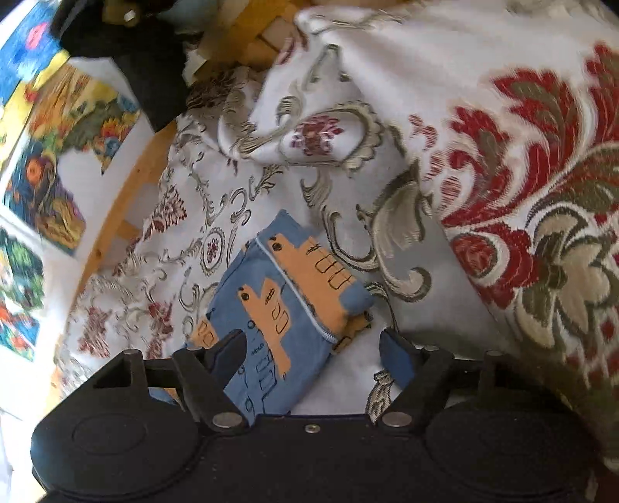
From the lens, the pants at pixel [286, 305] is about 195 mm away.
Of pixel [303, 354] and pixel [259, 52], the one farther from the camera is pixel [259, 52].
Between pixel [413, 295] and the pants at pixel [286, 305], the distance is 92 mm.
